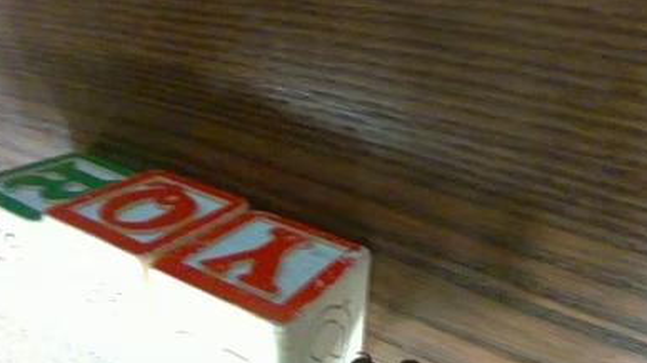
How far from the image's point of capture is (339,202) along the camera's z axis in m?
0.110

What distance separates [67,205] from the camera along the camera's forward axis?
0.116 metres

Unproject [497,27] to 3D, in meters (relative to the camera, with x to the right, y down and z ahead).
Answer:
(0.027, -0.024, 0.083)

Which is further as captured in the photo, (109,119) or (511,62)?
(109,119)

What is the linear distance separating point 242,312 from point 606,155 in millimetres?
62

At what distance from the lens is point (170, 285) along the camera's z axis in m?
0.096

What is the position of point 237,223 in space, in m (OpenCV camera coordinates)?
(-0.017, 0.009, 0.113)

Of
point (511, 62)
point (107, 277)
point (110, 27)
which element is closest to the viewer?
point (511, 62)

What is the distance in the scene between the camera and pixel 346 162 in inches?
4.19

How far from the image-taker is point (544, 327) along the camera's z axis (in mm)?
93

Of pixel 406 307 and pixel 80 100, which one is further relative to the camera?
pixel 80 100

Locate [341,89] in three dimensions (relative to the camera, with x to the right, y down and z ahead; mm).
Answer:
(4, -17, 102)

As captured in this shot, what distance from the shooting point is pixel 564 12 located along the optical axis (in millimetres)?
77

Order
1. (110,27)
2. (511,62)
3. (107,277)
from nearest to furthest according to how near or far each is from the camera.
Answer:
(511,62) → (107,277) → (110,27)

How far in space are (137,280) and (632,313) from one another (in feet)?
0.282

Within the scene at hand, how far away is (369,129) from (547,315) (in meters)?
0.047

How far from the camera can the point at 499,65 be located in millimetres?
84

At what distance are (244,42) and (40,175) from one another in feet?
0.197

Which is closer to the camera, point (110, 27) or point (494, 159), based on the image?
point (494, 159)

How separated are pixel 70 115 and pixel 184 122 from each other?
4.3cm

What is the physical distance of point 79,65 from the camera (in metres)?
0.144

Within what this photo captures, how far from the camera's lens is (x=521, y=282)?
0.305 ft
